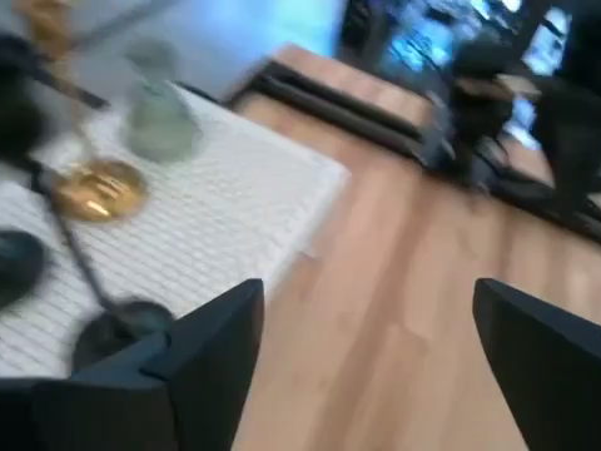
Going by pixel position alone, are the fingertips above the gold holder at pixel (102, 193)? no
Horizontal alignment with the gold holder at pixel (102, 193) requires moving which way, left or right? left
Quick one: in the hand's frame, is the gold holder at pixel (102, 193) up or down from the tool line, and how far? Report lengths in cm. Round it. 3 down
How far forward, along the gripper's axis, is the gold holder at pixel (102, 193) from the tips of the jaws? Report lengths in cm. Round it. 22
